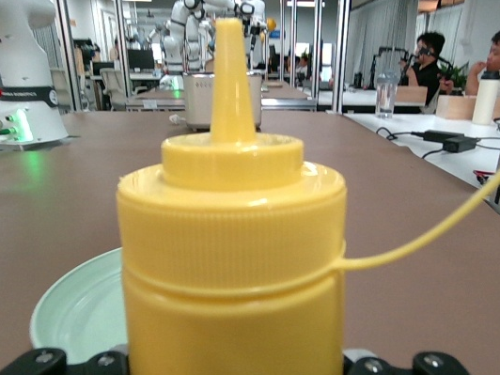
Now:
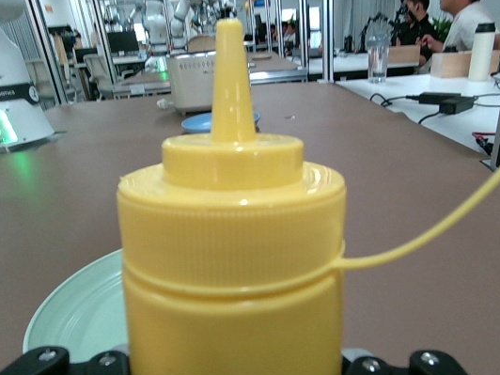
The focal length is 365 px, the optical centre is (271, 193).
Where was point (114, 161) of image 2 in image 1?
[123, 167]
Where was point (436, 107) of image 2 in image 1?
[440, 145]
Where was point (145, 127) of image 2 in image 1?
[156, 139]
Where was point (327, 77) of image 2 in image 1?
[336, 109]
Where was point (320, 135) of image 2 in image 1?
[326, 161]
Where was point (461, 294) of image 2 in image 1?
[455, 316]
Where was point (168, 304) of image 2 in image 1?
moved
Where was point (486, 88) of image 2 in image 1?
[489, 132]
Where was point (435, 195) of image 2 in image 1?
[434, 224]
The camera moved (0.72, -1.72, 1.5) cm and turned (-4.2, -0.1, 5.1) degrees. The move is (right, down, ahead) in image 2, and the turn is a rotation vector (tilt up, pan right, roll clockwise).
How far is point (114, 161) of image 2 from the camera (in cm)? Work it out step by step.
In image 1: (123, 167)
Lens distortion: small
With the camera's turn undone = (123, 167) rotated by (4.2, 0.1, -5.1) degrees = (120, 153)
Parallax in y = 153 - 161 = -8 px, too small to triangulate
Estimated depth ~ 74.8 cm
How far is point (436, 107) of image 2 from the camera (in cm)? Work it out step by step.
In image 1: (440, 145)
Lens distortion: small
With the camera's turn undone = (440, 145) rotated by (4.2, 0.1, -5.1) degrees = (437, 102)
Parallax in y = 102 - 107 = -5 px, too small to triangulate
Estimated depth ~ 100.8 cm
